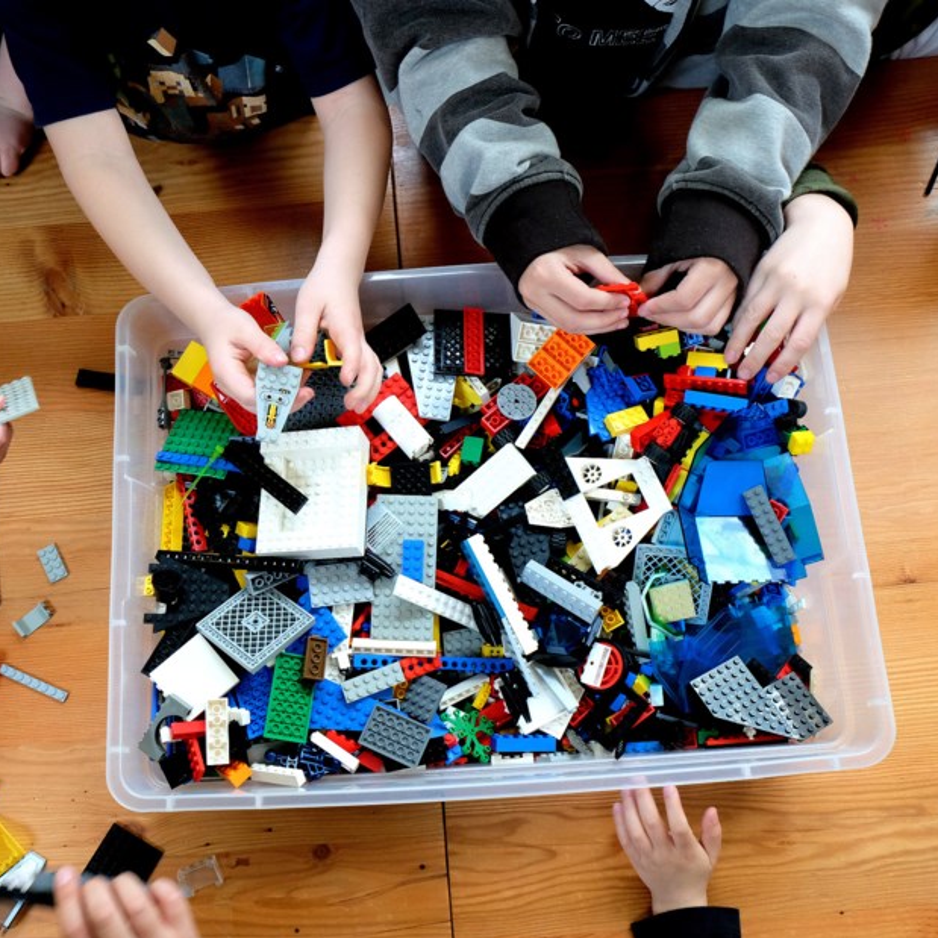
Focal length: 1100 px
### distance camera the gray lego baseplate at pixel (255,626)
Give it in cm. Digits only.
59.2

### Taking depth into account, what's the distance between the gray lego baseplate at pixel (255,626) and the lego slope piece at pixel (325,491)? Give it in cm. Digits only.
8.2

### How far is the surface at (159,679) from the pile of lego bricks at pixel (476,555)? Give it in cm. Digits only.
18.2

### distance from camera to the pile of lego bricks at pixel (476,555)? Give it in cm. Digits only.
59.8

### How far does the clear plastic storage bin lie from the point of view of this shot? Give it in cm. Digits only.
63.2

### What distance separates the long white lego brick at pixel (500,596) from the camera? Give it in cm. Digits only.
59.2

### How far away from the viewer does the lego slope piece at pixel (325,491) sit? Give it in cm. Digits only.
59.6

